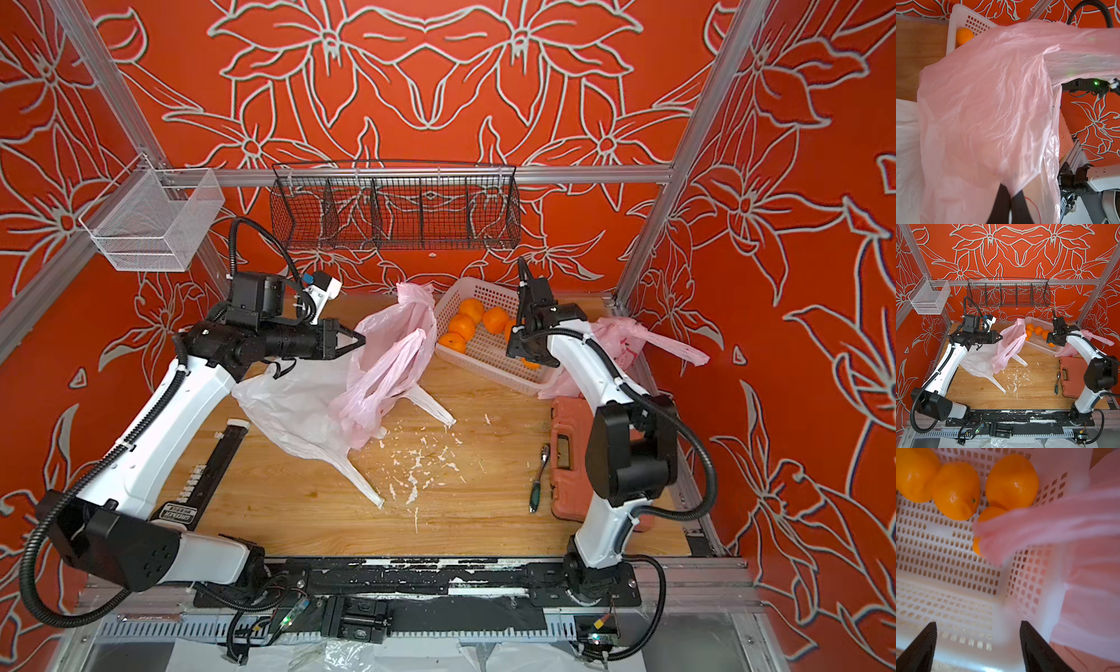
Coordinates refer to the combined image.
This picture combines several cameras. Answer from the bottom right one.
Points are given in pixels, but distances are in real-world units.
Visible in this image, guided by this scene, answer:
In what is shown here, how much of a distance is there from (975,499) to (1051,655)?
18.3 centimetres

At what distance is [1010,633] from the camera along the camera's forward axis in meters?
0.164

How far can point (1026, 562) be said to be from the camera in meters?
0.186

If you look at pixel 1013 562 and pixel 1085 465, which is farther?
pixel 1013 562

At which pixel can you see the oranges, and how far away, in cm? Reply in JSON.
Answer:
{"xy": [956, 490], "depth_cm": 15.0}

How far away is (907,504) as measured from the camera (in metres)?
0.197

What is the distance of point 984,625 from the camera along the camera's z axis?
0.168m

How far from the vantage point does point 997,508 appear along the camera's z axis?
0.560ft

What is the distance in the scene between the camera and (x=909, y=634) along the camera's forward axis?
116 mm

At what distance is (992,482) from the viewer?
0.557 ft

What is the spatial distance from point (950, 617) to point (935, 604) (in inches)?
1.32

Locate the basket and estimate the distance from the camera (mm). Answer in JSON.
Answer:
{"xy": [939, 587], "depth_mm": 206}

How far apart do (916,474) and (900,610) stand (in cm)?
17.1

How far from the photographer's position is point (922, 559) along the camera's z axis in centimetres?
20.4

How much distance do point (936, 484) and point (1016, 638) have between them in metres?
0.209

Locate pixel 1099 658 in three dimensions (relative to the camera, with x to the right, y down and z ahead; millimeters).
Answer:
(119, 125, 208)

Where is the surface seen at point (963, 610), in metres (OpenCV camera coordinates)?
(-0.068, 0.071, 0.181)

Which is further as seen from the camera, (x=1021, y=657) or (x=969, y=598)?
(x=969, y=598)
